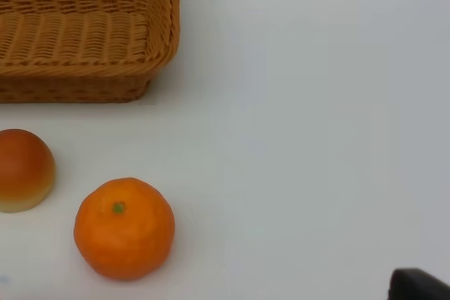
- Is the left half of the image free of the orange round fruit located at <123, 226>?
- no
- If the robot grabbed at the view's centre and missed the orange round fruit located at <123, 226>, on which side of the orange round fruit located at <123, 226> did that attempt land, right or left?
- right
